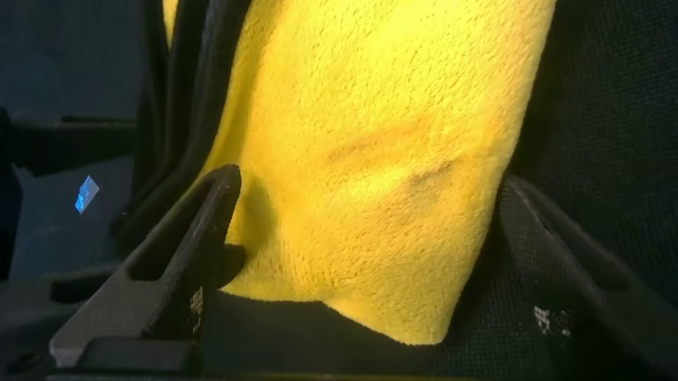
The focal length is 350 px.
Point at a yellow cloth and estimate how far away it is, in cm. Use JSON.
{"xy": [382, 84], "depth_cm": 11.8}
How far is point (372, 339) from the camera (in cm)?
14.9
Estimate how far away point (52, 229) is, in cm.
24.5
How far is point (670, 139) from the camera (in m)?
0.115
